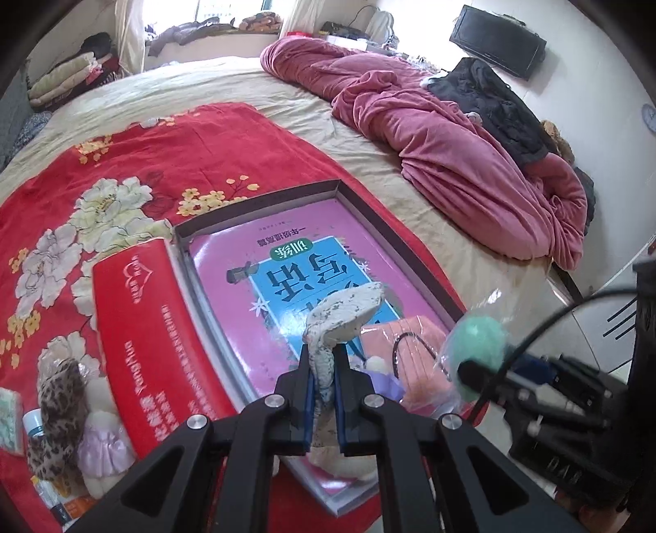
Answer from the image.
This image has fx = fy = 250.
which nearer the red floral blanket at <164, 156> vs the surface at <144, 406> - The surface at <144, 406>
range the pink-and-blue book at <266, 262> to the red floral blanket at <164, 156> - 32 cm
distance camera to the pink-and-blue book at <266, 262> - 26 cm
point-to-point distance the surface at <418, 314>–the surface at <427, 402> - 10 cm
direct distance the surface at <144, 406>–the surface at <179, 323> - 5 cm
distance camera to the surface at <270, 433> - 7 cm
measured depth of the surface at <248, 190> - 32 cm
